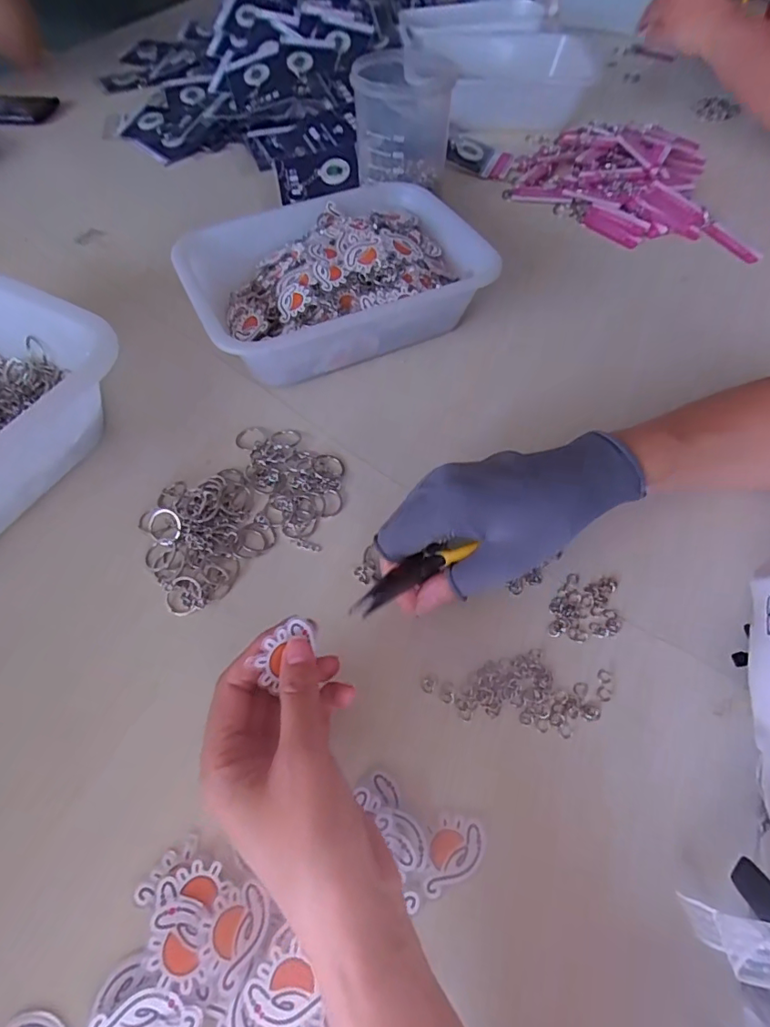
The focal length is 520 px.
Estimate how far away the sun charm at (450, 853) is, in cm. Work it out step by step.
Opposite edges: (448, 817), (438, 898)
Real size: about 4.0 cm
Apparent size = sqrt((448 - 438)^2 + (898 - 817)^2) = 82 px
Depth = focal length * real size / apparent size = 520 * 4.0 / 82 = 25.4 cm
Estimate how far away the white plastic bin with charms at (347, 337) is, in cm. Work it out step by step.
Opposite edges: (205, 333), (486, 239)
Real size: about 26.6 cm
Apparent size = sqrt((486 - 205)^2 + (333 - 239)^2) = 296 px
Depth = focal length * real size / apparent size = 520 * 26.6 / 296 = 46.7 cm
